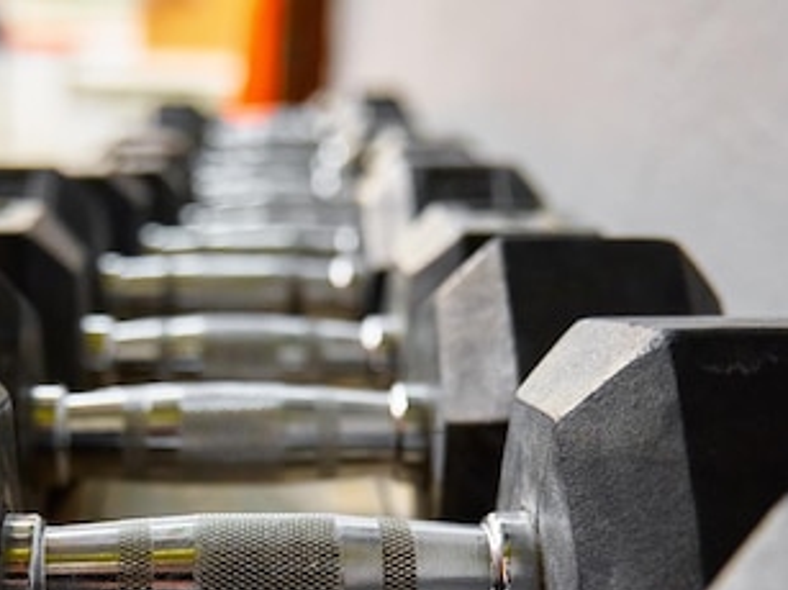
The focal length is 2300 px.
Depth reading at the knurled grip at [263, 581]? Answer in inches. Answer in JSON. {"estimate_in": 22.1}
